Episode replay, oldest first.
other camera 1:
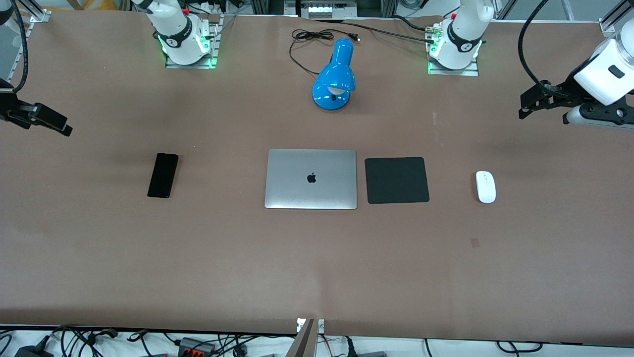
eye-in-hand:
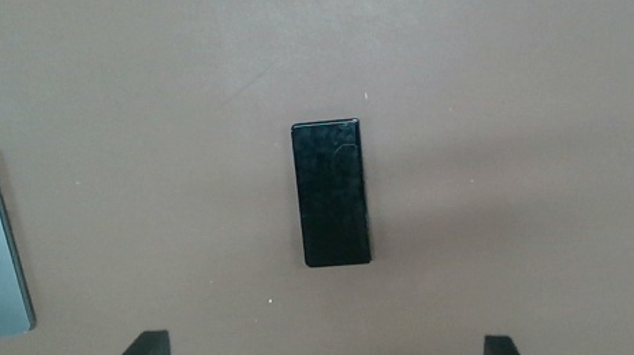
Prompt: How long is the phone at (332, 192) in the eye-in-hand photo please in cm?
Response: 15.8

